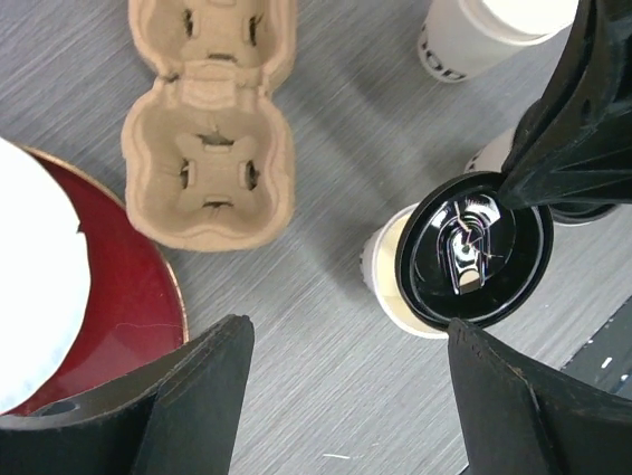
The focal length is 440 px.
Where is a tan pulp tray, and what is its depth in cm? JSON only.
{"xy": [207, 140], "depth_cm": 32.0}
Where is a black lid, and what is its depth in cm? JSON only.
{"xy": [472, 256], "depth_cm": 24.4}
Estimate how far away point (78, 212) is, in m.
0.318
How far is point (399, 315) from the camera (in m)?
0.276
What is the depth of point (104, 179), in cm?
33.8
